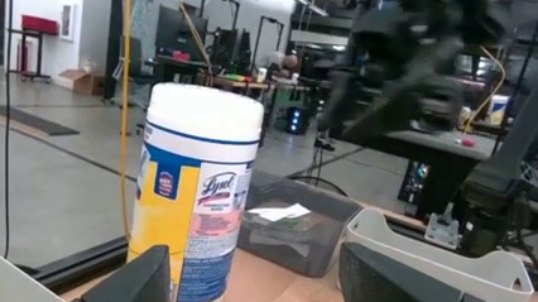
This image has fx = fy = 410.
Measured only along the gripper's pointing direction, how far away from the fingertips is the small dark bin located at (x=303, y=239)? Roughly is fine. 373 mm.
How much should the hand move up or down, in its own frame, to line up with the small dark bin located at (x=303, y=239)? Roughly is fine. Down: 187 mm.
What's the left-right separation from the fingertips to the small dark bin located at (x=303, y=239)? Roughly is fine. Right: 102 mm.
